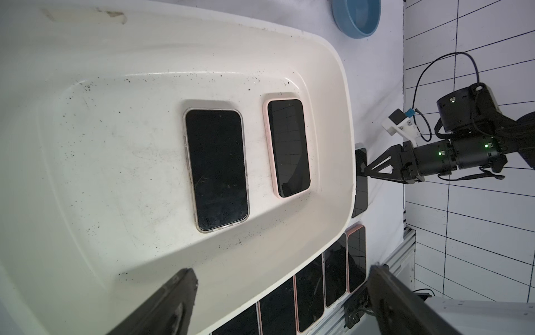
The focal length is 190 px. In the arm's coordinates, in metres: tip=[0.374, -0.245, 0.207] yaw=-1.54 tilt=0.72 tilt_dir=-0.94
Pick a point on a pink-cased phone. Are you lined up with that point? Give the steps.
Pink-cased phone: at (289, 148)
Where the gripper would land if lowered vertically: (194, 200)
Offset right in the picture ≈ 0.149 m
Offset up in the picture ≈ 0.060 m
Picture right, in the arm's axes = (cos(yaw), sin(yaw)) = (cos(-1.54), sin(-1.54)) = (0.031, -1.000)
Picture up, in the arm's axes = (-sin(yaw), cos(yaw)) = (1.000, 0.031)
Move = offset right × picture right + offset up × picture up = 0.149 × (0.031, -1.000) + 0.060 × (1.000, 0.031) = (0.065, -0.147) m
New position = tip + move = (0.374, -0.245) + (0.065, -0.147) = (0.439, -0.392) m
Distance to move = √(0.065² + (-0.147)²) = 0.161 m
Lined up (within 0.02 m)? 0.161 ≥ 0.02, so no
